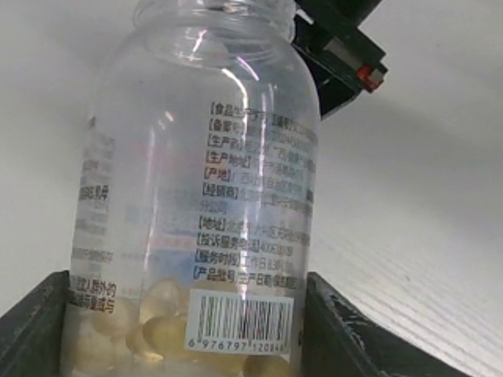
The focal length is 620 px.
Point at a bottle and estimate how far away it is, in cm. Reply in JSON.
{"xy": [198, 168], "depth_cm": 11.8}
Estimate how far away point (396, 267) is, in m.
0.429
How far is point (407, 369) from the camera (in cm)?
8.7
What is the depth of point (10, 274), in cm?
43.1
